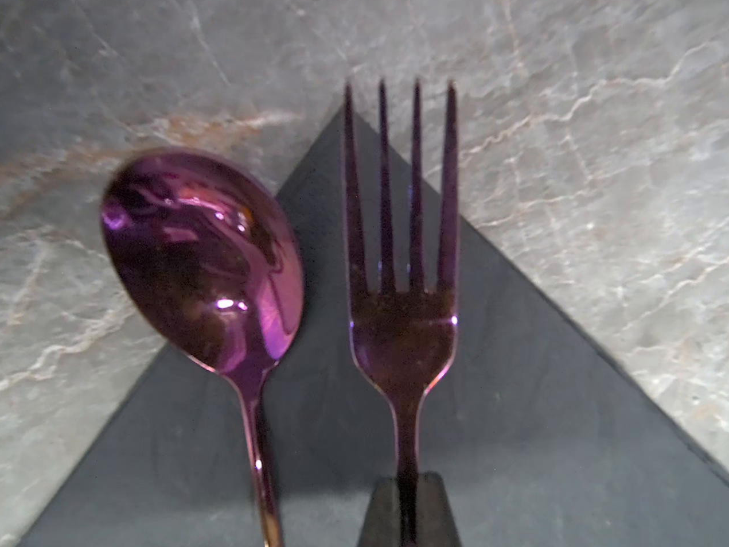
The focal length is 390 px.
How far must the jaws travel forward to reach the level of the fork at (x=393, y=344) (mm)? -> 12 millimetres.
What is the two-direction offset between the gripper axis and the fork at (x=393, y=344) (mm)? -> 0 millimetres to the left and 36 millimetres up to line up with the fork at (x=393, y=344).
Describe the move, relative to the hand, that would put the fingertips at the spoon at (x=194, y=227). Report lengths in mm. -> Should be 39 millimetres to the left, 62 millimetres up and 11 millimetres forward.
